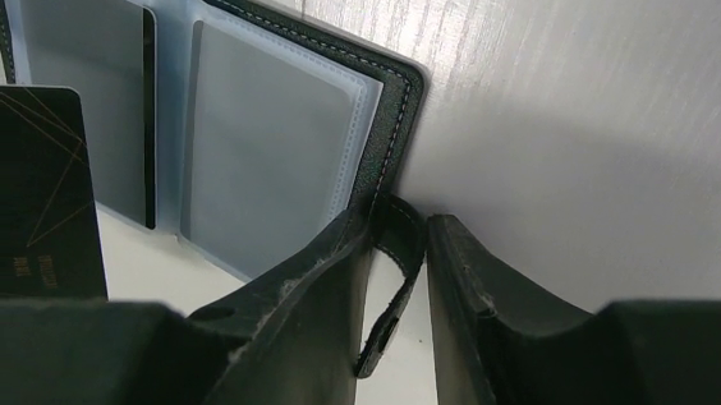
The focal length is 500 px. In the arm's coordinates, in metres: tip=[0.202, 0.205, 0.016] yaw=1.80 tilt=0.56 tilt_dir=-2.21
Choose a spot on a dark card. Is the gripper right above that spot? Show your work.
Dark card: at (45, 196)
Spot straight below the gripper: (399, 219)
Offset right in the image ≈ -0.090 m
Offset up in the image ≈ 0.012 m
Image right, in the arm's axes = (cos(yaw), sin(yaw)) = (cos(1.80), sin(1.80)) = (-0.227, 0.974)
Image up, in the arm's axes = (-sin(yaw), cos(yaw)) = (-0.974, -0.227)
Move = offset right × image right + offset up × image up = -0.090 × (-0.227, 0.974) + 0.012 × (-0.974, -0.227) = (0.009, -0.090) m
New position = tip + move = (0.202, 0.205) + (0.009, -0.090) = (0.211, 0.115) m
Distance to move = √(0.009² + (-0.090)²) = 0.090 m
Lined up (within 0.02 m)? 0.090 ≥ 0.02, so no
